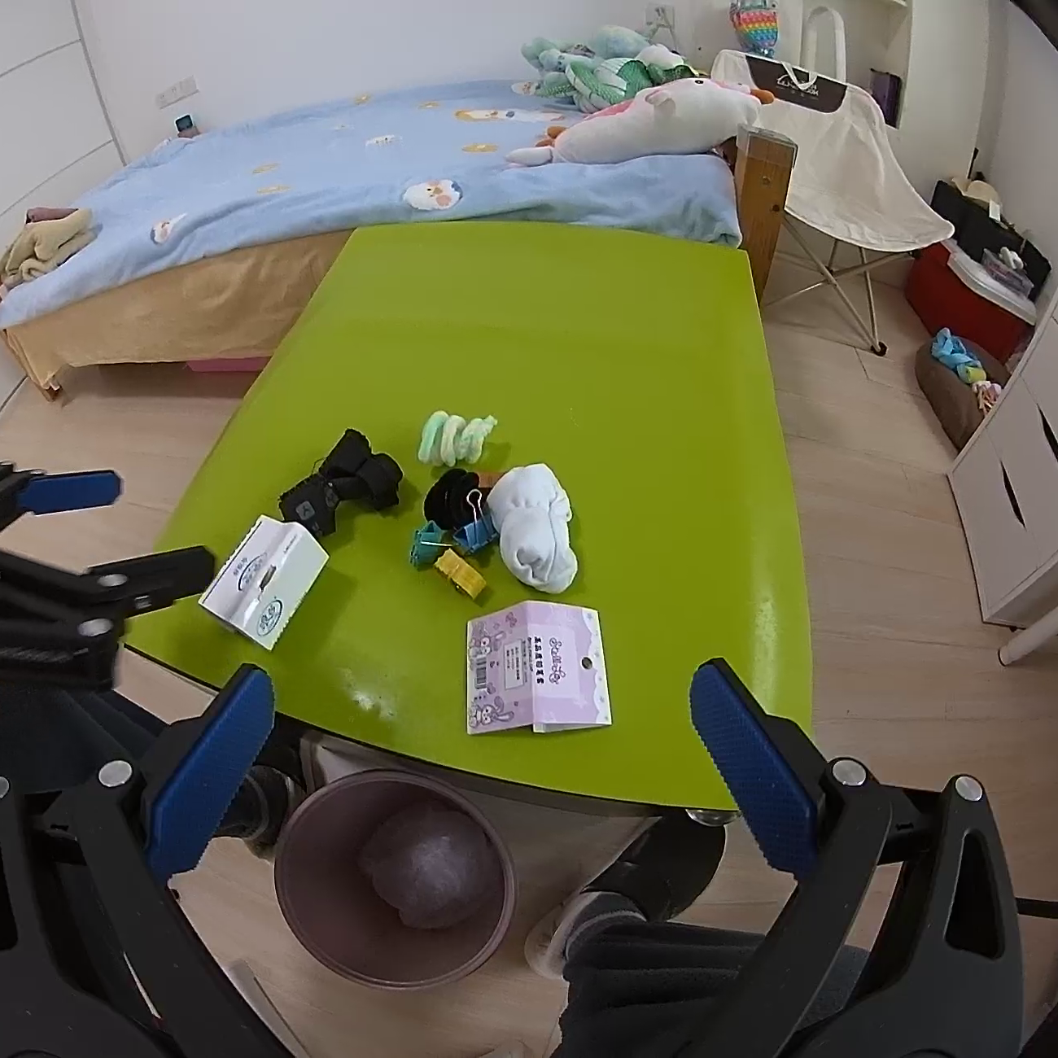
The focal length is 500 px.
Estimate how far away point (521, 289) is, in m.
0.45
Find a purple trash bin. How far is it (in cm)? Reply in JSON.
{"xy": [316, 904], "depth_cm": 36.1}
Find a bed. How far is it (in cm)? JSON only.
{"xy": [357, 180], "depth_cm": 62.6}
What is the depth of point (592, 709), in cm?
22.9
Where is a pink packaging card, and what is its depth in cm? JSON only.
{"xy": [536, 668], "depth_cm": 23.1}
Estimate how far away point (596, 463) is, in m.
0.32
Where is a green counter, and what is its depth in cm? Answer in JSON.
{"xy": [561, 343], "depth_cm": 39.6}
